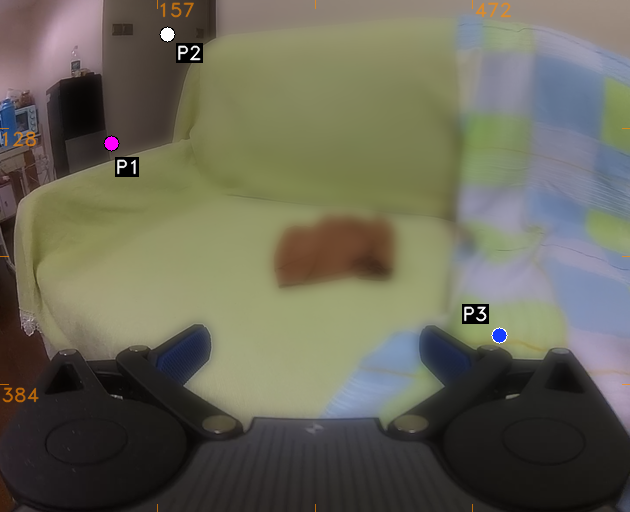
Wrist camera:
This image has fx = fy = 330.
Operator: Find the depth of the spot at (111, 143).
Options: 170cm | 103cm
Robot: 170cm
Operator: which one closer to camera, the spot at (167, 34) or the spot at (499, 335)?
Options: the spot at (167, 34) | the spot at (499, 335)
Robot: the spot at (499, 335)
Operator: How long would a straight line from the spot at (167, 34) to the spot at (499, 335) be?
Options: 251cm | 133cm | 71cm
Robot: 251cm
